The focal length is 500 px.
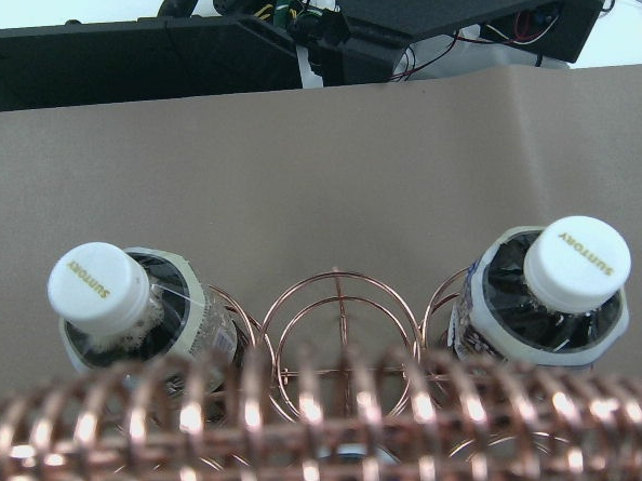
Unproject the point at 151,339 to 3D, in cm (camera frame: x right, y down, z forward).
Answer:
(-6.7, 3.9, 20.1)

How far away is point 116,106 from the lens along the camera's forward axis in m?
0.47

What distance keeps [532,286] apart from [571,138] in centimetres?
29.5

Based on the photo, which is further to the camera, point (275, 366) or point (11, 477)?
point (275, 366)

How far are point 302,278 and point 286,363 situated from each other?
0.07 meters

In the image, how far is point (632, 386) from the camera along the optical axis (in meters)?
0.12

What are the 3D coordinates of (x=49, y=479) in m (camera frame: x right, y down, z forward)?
(-0.061, 0.053, 0.112)

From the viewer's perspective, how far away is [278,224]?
1.352 ft

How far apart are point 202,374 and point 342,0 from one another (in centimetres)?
37.9

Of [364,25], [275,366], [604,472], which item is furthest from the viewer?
[364,25]

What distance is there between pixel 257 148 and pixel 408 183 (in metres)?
0.13

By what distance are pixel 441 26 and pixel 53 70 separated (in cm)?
35.9

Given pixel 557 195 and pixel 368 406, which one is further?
pixel 557 195

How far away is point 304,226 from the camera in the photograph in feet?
1.34

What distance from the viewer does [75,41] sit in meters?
0.45

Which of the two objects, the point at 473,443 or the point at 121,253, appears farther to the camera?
the point at 121,253

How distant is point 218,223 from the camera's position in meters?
0.42

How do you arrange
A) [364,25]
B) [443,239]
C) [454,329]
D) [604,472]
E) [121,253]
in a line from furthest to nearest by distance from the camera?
[364,25]
[443,239]
[454,329]
[121,253]
[604,472]

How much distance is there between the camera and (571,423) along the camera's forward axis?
0.361 feet

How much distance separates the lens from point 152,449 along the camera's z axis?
0.11 metres

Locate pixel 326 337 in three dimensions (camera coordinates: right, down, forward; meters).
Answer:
(0.004, 0.073, 0.377)

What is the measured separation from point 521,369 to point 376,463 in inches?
1.70

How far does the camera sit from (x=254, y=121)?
0.45 m
